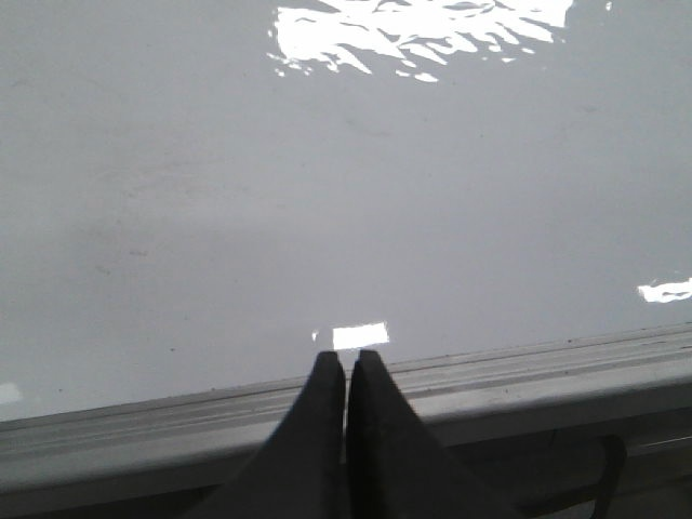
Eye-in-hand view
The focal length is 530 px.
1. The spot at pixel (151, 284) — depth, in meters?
0.182
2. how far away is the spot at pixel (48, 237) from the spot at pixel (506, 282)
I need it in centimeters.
16.2
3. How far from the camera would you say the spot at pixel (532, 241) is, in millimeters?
205
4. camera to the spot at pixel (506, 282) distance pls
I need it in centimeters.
19.9
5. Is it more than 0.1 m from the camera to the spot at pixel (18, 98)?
yes
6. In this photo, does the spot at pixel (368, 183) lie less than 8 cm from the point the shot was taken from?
no
